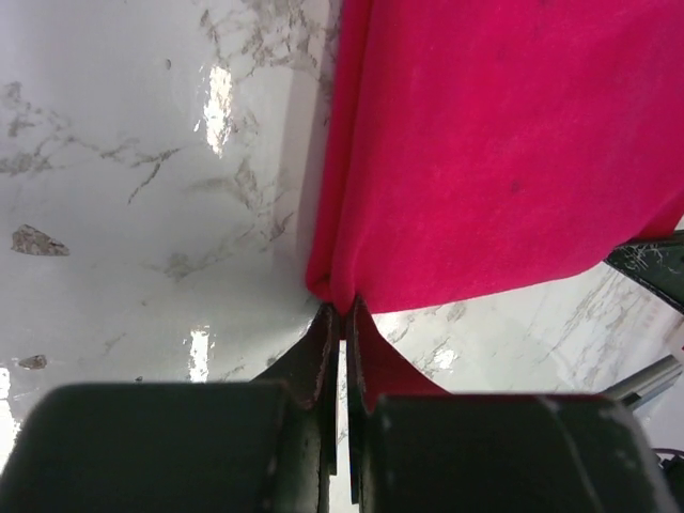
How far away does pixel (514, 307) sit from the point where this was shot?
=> roughly 9.2 in
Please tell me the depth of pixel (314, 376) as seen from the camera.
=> roughly 3.2 in
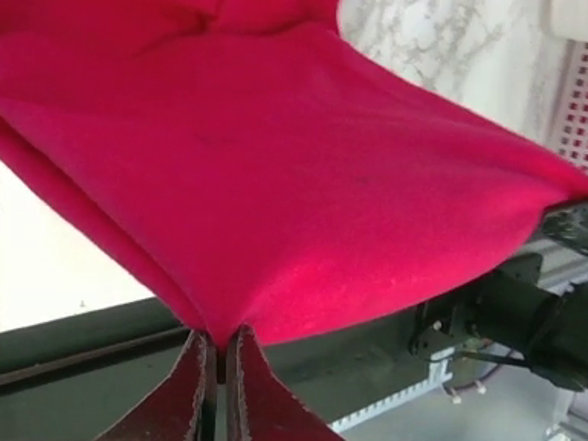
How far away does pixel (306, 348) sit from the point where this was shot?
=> roughly 17.7 in
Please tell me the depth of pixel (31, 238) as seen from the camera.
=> roughly 11.4 in
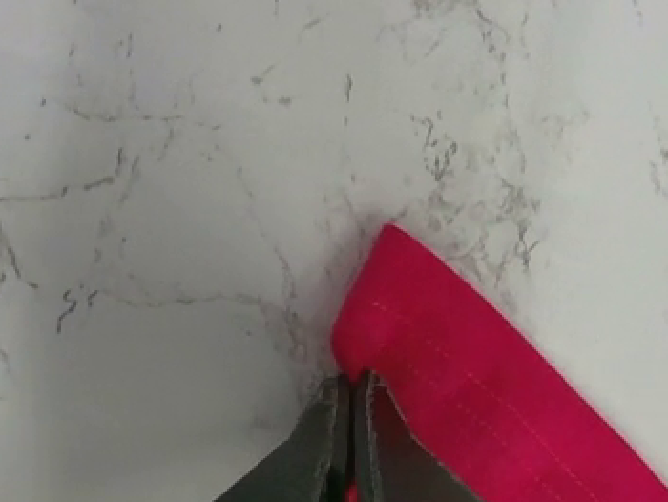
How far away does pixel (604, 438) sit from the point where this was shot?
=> roughly 6.9 in
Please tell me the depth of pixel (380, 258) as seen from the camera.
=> roughly 5.9 in
